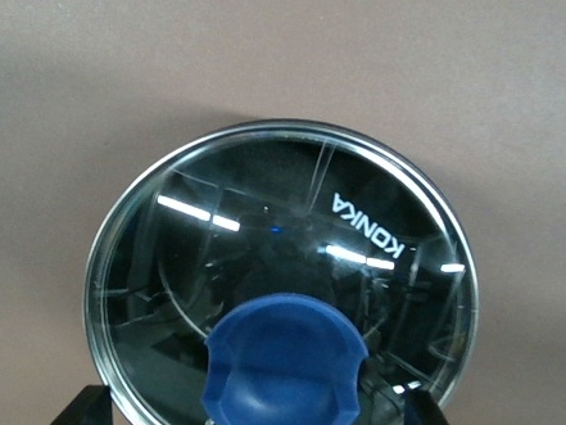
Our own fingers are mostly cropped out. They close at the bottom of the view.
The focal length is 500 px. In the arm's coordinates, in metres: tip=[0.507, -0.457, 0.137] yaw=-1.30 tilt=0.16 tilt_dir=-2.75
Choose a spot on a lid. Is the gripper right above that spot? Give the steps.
Lid: pixel (262, 211)
Spot straight below the gripper: (260, 395)
Gap right in the image ≈ -0.001 m
Gap up in the image ≈ 0.054 m
Image right, in the arm's axes = (cos(yaw), sin(yaw)) = (cos(-1.30), sin(-1.30)) = (0.267, -0.964)
Image up, in the arm's axes = (-sin(yaw), cos(yaw)) = (0.964, 0.267)
Move = gap right × image right + gap up × image up = -0.001 × (0.267, -0.964) + 0.054 × (0.964, 0.267) = (0.052, 0.015) m
Goal = tip + move = (0.507, -0.457) + (0.052, 0.015) = (0.559, -0.442) m
Length of the move = √(0.052² + 0.015²) = 0.054 m
Lined up (within 0.02 m)? 0.054 ≥ 0.02, so no
